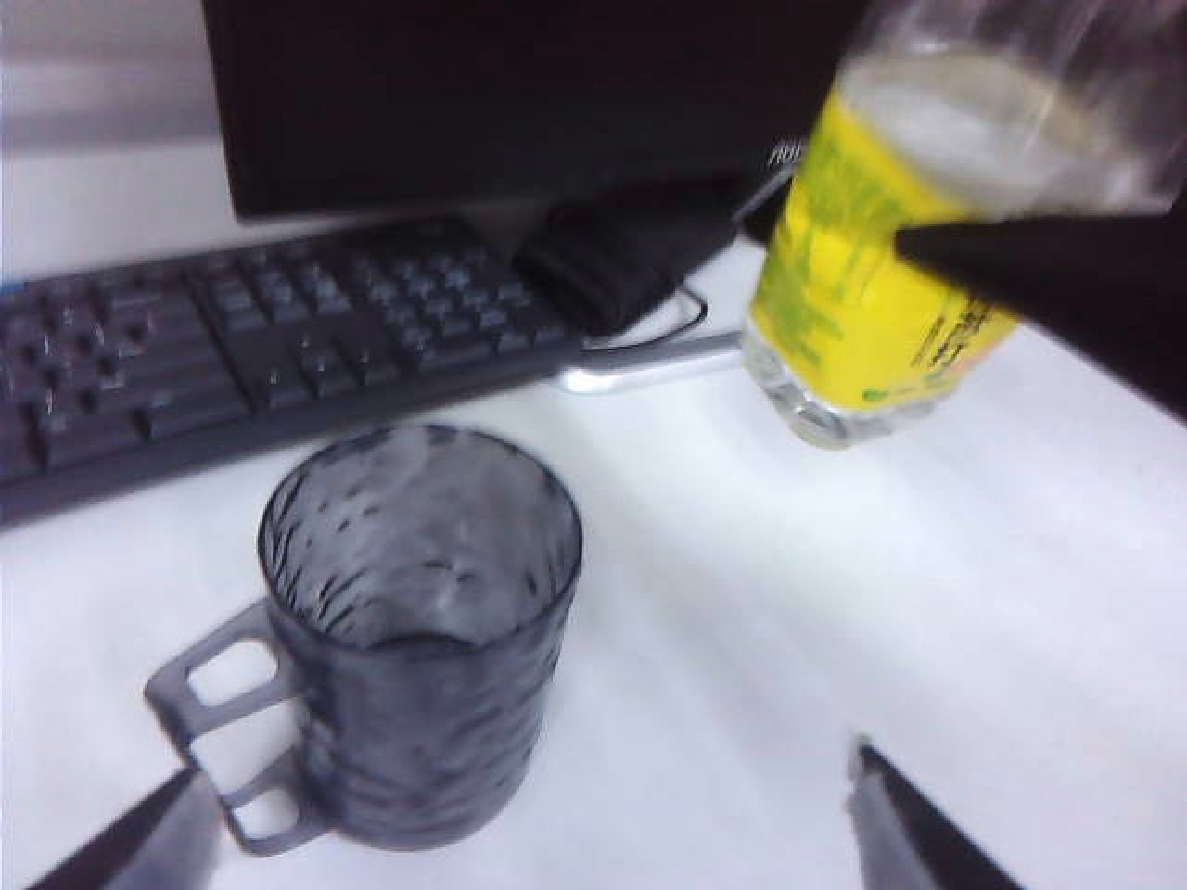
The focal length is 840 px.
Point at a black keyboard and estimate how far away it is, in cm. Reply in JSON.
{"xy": [242, 353], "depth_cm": 35.5}
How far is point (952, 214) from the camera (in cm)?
18.7
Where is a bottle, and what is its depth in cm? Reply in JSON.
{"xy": [872, 280], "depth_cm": 20.9}
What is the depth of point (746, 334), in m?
0.264
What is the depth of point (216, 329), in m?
0.364
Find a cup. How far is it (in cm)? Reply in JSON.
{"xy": [418, 631], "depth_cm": 28.5}
